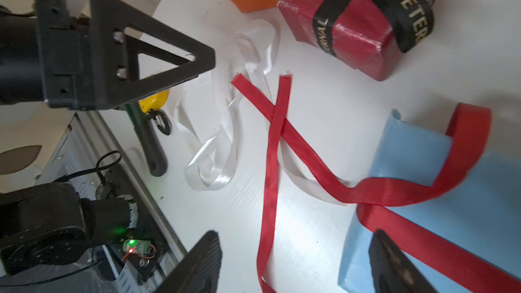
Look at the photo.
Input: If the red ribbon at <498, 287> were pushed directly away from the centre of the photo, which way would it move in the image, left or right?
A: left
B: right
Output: B
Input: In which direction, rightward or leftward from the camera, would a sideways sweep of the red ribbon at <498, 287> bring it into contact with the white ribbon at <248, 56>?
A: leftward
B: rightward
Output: A
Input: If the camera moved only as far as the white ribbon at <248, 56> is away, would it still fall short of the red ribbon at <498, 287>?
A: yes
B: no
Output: B
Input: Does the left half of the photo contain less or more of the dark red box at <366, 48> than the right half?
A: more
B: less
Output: B
